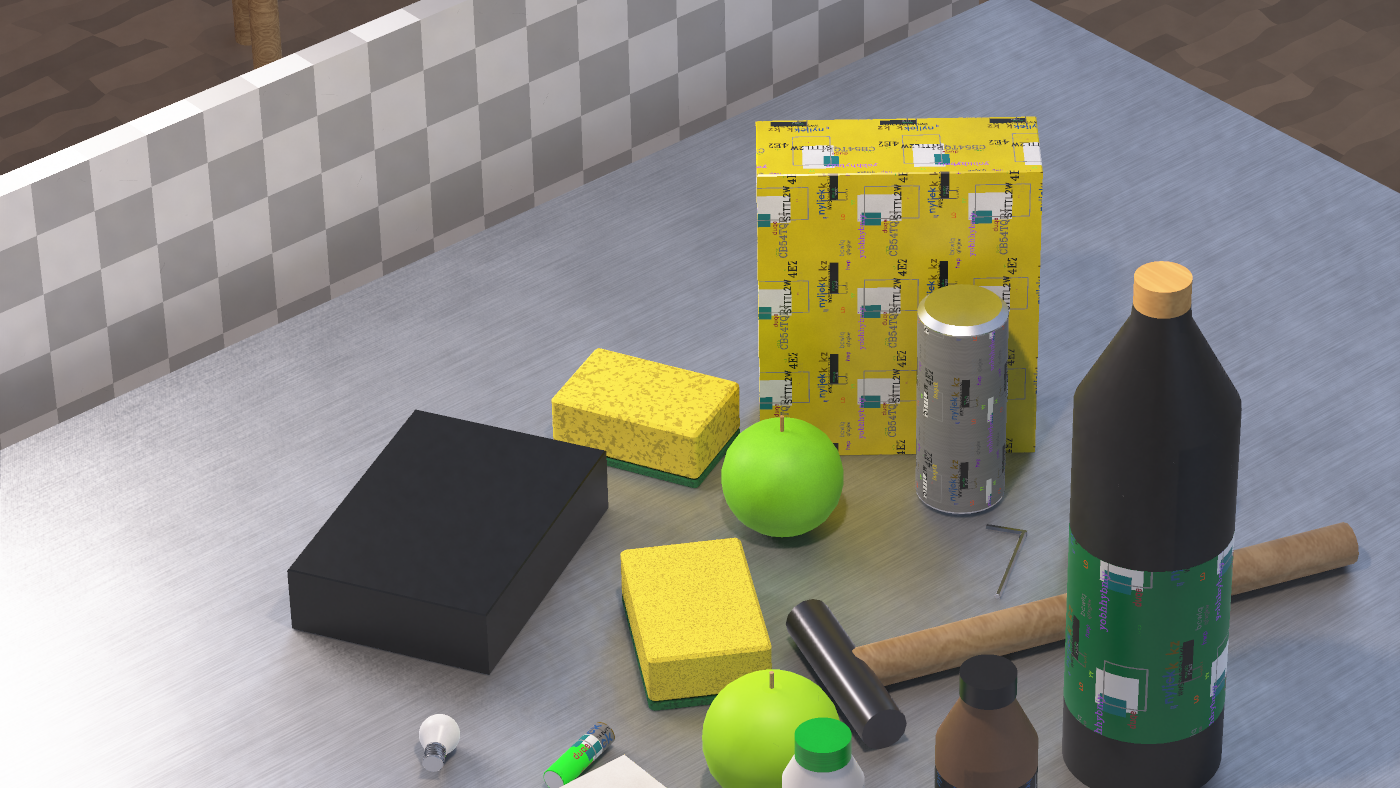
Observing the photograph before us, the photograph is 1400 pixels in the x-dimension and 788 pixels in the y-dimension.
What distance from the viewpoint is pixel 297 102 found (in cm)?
290.4

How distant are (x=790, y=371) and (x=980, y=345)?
0.141m

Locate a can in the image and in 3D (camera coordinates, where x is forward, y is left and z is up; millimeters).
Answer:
[961, 399], at (2675, -152, -3)

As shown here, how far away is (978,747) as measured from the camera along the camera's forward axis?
2.365 metres

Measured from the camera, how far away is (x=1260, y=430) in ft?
9.168

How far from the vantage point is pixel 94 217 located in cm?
283.2

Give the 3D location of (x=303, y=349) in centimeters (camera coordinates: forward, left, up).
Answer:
(288.7, 24.9, 2.8)

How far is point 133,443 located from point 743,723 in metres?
0.521

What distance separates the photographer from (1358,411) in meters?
2.809

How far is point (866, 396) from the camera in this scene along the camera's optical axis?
9.040 feet

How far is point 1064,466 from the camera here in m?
2.767

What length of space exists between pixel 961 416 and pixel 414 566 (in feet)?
1.089

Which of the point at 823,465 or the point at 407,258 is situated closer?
the point at 823,465

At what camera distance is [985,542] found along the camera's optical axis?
2.704m

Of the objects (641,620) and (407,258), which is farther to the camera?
(407,258)

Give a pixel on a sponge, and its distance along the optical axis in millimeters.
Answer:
[692,620], 2586 millimeters

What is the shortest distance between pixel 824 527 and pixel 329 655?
1.011 feet

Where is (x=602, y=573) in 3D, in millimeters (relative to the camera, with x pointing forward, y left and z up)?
(2685, 57, -105)

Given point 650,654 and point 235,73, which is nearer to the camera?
point 650,654
